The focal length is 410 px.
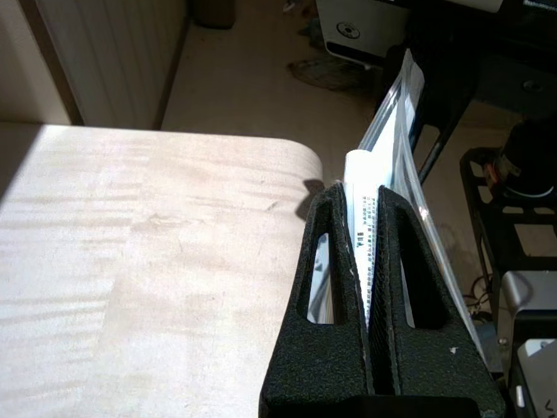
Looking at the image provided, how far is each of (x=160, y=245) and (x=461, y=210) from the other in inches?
47.87

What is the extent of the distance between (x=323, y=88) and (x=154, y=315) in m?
1.522

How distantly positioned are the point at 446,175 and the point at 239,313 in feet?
4.261

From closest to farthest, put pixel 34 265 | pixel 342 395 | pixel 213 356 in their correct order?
1. pixel 342 395
2. pixel 213 356
3. pixel 34 265

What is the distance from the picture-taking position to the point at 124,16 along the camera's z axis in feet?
3.536

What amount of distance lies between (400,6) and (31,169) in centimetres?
26.1

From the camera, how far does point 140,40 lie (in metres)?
1.214

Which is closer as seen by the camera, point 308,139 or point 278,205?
point 278,205

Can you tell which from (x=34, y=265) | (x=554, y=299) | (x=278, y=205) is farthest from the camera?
(x=554, y=299)

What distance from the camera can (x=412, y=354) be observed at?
0.073 metres

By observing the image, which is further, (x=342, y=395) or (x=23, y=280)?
(x=23, y=280)

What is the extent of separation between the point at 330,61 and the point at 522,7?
1.648 meters

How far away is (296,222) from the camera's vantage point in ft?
0.919

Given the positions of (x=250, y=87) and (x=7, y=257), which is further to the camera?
(x=250, y=87)

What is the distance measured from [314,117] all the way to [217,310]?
1364 mm

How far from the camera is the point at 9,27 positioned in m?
0.269

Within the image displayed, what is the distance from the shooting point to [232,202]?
11.26 inches

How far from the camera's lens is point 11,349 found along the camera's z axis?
219 millimetres

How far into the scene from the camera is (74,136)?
0.317 metres

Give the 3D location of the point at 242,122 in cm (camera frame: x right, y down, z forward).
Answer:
(-12.6, -30.9, 149.2)

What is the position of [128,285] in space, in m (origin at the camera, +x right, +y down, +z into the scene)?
(-0.086, 0.044, 0.244)

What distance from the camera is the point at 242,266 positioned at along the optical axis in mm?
255

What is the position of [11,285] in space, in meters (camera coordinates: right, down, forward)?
(-0.146, 0.043, 0.241)
